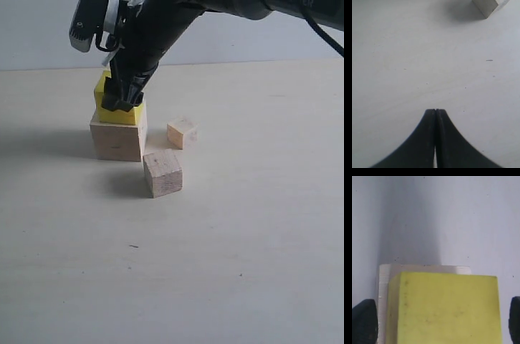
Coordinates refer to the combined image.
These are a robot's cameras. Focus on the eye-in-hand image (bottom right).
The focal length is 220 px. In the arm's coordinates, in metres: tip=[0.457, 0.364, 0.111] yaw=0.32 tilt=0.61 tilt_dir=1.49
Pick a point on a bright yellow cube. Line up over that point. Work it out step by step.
Bright yellow cube: at (443, 319)
Going straight down, the gripper lands at: (443, 314)
Offset right in the picture ≈ 0.000 m
Offset up in the picture ≈ -0.003 m
Picture right, in the arm's axes = (cos(yaw), sin(yaw)) = (cos(0.32), sin(0.32)) = (0.949, 0.315)
Picture up, in the arm's axes = (-sin(yaw), cos(yaw)) = (-0.315, 0.949)
Move = offset right × picture right + offset up × picture up = 0.000 × (0.949, 0.315) + (-0.003) × (-0.315, 0.949) = (0.001, -0.003) m
Goal = tip + move = (0.457, 0.364) + (0.001, -0.003) = (0.458, 0.361) m
Distance to move = √(0.001² + (-0.003)²) = 0.003 m
Lined up to begin with (within 0.02 m)? 0.003 < 0.02, so yes
